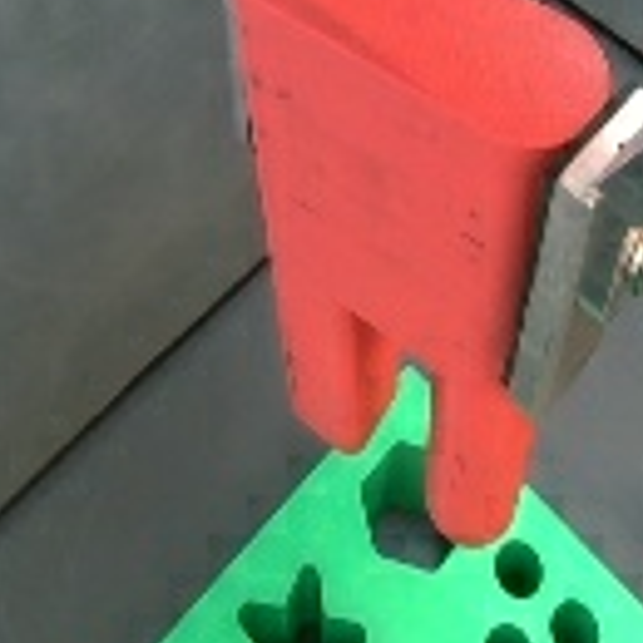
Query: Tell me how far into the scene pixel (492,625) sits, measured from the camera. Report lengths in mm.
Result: I'd estimate 332 mm.
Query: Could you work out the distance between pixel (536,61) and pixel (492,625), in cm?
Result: The distance is about 25.1 cm.
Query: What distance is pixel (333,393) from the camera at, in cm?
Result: Maybe 19.4 cm.
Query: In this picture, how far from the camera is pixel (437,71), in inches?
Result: The camera is 4.8 in from pixel (437,71).
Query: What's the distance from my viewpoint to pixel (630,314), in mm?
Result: That's 478 mm.
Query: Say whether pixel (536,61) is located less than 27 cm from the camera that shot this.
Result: Yes
